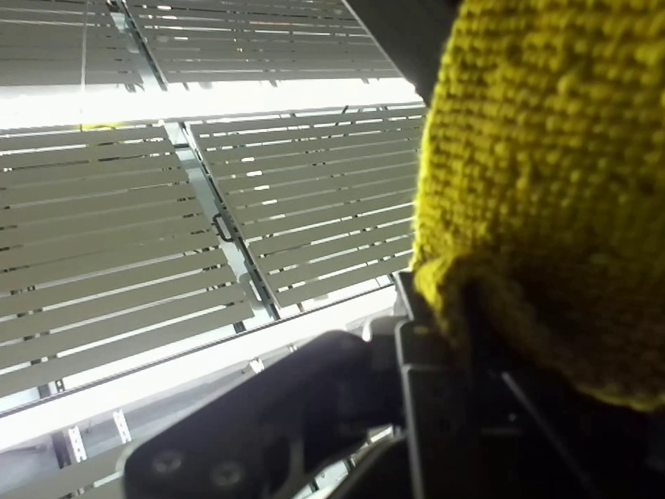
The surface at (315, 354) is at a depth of 0.4 feet.
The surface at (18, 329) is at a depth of 8.8 feet.
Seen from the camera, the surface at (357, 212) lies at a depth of 13.2 feet.
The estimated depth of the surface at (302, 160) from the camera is 13.3 feet.
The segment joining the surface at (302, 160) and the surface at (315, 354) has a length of 13.1 feet.
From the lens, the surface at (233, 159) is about 12.4 feet away.
